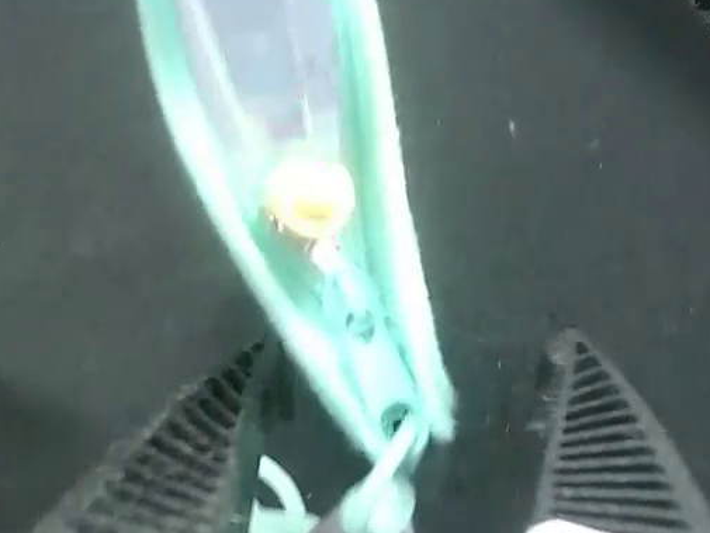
1. In this picture, how far from the camera is the point at column 138, row 363 (metres)? Reply in plain English.
The distance between the lens and the point at column 138, row 363 is 0.283 meters.
2. In this picture, how far from the camera is the point at column 599, row 108 (metres)? Reply in plain English.
The distance between the lens and the point at column 599, row 108 is 0.397 meters.
3. In this picture, how far from the camera is the point at column 515, row 221 (metres)? Reply in plain English.
The distance between the lens and the point at column 515, row 221 is 0.354 meters.
4. In this picture, how far from the camera is the point at column 288, row 476 (metres)? Reply in plain English.
The distance between the lens and the point at column 288, row 476 is 0.279 meters.
5. In this picture, how far from the camera is the point at column 16, row 248 (metres)? Reply in plain English.
The distance between the lens and the point at column 16, row 248 is 0.289 meters.
